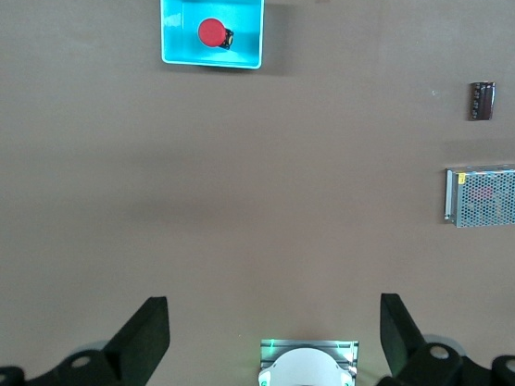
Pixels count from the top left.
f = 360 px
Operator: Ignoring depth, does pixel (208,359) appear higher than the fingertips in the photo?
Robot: no
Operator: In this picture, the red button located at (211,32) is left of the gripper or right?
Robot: left
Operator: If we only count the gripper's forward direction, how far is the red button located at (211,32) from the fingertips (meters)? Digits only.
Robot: 0.353
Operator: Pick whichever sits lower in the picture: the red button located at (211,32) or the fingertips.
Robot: the fingertips
